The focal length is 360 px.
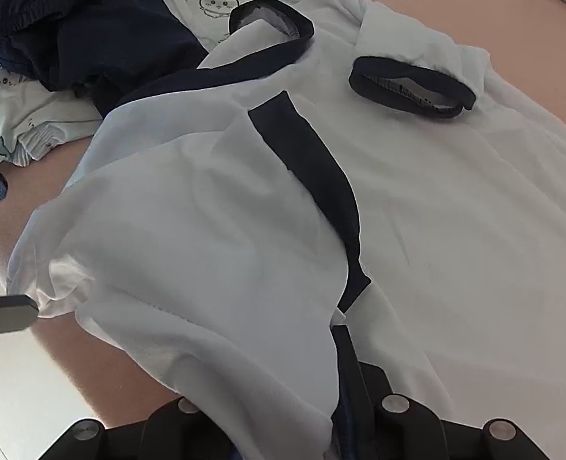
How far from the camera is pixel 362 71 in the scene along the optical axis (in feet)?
0.584

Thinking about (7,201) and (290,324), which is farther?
(7,201)

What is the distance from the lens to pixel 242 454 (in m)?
0.070

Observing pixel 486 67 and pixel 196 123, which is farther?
pixel 486 67

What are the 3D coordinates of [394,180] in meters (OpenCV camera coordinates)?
(0.055, -0.025, 0.169)

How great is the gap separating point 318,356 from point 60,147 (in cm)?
19.5

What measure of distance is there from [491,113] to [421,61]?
5.9cm

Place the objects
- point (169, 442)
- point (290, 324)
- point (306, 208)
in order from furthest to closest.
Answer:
point (306, 208), point (290, 324), point (169, 442)

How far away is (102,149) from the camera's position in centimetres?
14.2

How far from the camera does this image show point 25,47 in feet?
0.525

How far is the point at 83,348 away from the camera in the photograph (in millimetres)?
137

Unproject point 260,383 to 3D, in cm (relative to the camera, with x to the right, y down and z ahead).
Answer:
(-0.5, 3.4, 7.3)

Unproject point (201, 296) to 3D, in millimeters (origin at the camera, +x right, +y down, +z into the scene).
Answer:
(-20, 17, 86)

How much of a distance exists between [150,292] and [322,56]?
171 millimetres

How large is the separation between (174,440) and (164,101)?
0.136 m

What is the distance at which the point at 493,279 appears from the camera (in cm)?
14.6

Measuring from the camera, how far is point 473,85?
0.179 metres

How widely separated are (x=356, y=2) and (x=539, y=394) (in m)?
0.262

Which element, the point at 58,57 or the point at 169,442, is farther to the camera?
the point at 58,57

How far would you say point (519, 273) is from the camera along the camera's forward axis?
0.483ft

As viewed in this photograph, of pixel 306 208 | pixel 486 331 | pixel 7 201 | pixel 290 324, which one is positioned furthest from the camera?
pixel 7 201

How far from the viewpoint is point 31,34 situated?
0.161 meters

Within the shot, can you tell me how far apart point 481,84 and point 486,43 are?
0.145 meters
